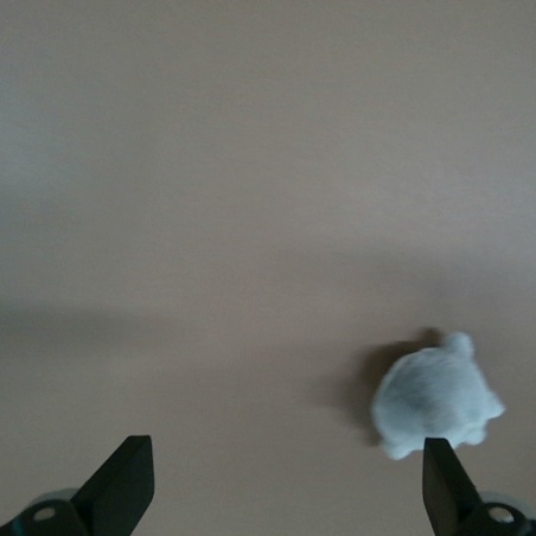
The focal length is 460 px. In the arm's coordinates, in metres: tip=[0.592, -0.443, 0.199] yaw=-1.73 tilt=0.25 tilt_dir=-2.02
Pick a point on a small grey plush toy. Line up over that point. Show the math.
Small grey plush toy: pixel (435, 394)
Going straight down, the gripper lands at: (241, 330)
Gap right in the image ≈ 0.136 m
Gap up in the image ≈ -0.044 m
Image right, in the arm's axes = (cos(yaw), sin(yaw)) = (cos(-1.73), sin(-1.73)) = (-0.159, -0.987)
Image up, in the arm's axes = (-sin(yaw), cos(yaw)) = (0.987, -0.159)
Move = gap right · image right + gap up · image up = 0.136 · (-0.159, -0.987) + (-0.044) · (0.987, -0.159) = (-0.065, -0.127) m
Goal = tip + move = (0.592, -0.443) + (-0.065, -0.127) = (0.527, -0.570) m
Length of the move = √((-0.065)² + (-0.127)²) = 0.143 m
Lined up already (within 0.02 m)? 0.143 ≥ 0.02, so no
